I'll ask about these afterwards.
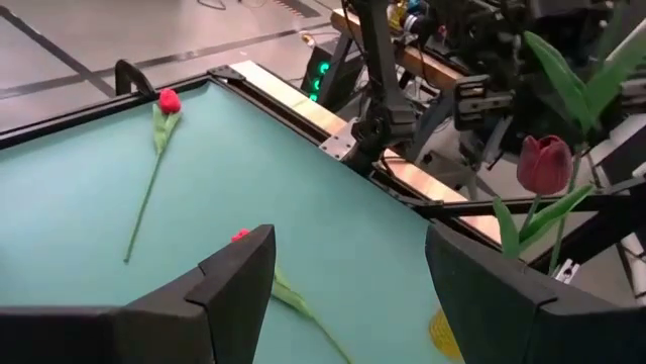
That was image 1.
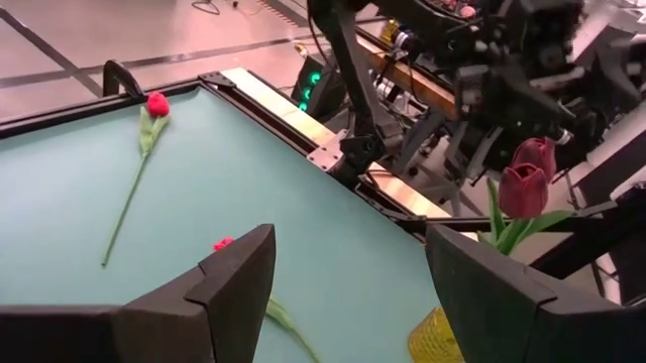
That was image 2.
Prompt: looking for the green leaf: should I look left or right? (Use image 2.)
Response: right

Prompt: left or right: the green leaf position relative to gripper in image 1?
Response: right

